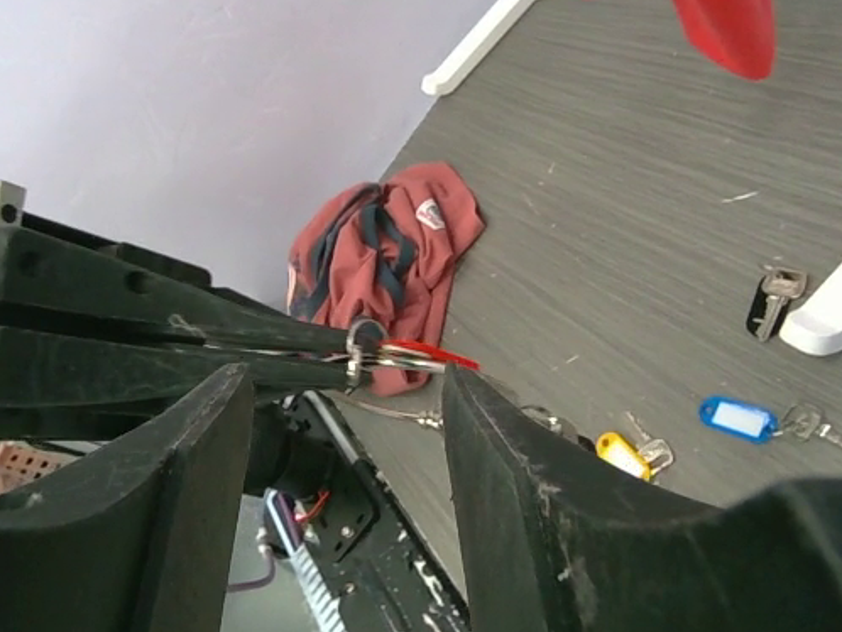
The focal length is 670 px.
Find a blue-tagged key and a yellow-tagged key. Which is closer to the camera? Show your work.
Blue-tagged key: at (743, 419), depth ≈ 42.4 cm
Yellow-tagged key: at (623, 450), depth ≈ 47.1 cm
Depths: 42.4 < 47.1
Closer: blue-tagged key
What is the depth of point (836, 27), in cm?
49.2
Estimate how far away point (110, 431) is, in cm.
22.1
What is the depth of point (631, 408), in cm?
48.5
